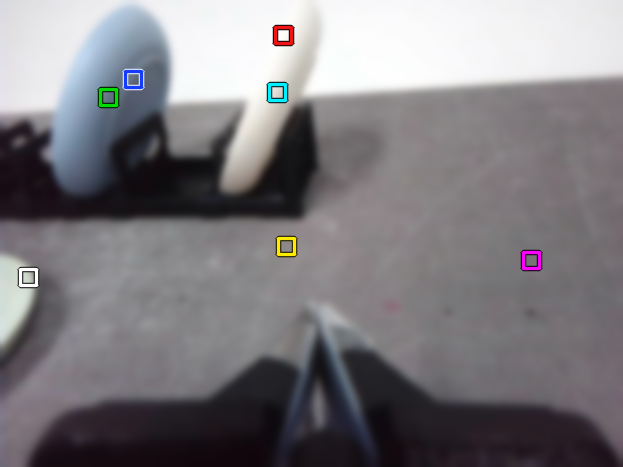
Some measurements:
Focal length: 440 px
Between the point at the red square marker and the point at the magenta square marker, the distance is 24.9 cm.
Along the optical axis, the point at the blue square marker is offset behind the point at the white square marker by 5.8 cm.
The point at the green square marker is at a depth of 37.0 cm.
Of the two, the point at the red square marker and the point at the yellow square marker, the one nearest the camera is the point at the red square marker.
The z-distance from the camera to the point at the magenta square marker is 32.9 cm.
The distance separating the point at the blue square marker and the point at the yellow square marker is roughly 20.5 cm.
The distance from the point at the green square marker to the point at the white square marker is 15.8 cm.
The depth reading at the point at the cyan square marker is 33.4 cm.
